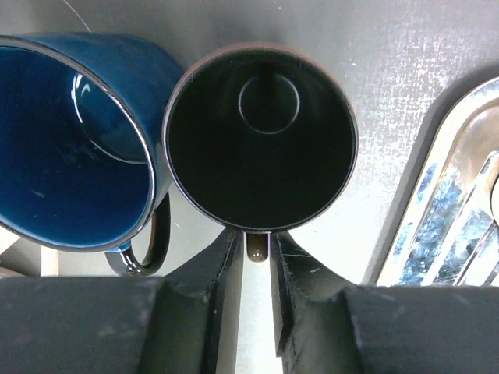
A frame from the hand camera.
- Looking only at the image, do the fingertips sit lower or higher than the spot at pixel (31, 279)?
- Higher.
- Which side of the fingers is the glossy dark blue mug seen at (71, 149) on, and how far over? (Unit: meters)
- Left by 0.106 meters.
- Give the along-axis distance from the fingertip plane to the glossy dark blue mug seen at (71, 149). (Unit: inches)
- 1.8 inches.
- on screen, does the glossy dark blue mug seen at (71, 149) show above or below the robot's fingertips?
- Above.
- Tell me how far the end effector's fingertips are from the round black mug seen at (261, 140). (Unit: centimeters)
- 5.1 centimeters.
